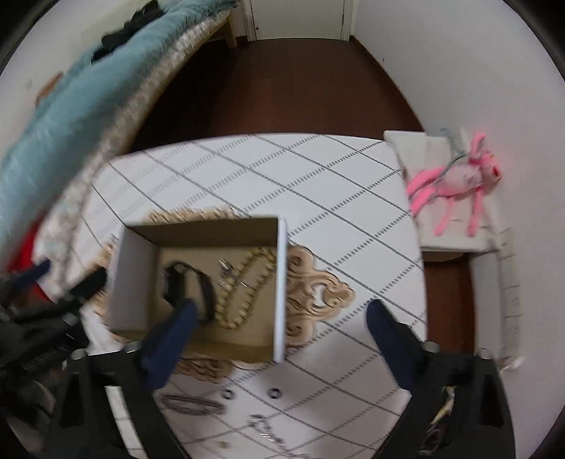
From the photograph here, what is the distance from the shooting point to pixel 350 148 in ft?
0.96

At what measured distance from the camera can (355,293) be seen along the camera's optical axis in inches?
8.94

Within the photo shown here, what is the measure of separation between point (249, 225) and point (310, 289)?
9.7 centimetres

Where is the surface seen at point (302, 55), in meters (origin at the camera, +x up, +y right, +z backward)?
(1.367, 0.160, -1.183)

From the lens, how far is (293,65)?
1125mm

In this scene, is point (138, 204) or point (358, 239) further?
point (138, 204)

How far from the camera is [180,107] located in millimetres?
1024

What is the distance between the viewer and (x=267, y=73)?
1.09 m

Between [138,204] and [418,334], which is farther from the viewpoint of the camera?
[138,204]

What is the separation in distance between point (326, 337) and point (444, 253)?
54.4 centimetres

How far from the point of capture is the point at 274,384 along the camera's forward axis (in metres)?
0.20

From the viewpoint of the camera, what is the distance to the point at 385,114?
3.030 feet

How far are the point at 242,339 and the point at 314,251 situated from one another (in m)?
0.13

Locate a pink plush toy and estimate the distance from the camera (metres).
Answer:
(456,184), 0.486 metres

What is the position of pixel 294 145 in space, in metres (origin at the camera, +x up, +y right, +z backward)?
(0.139, 0.020, -0.299)

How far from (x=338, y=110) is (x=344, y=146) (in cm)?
84.3

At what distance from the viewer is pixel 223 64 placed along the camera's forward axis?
1195 mm

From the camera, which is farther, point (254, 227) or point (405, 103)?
point (405, 103)
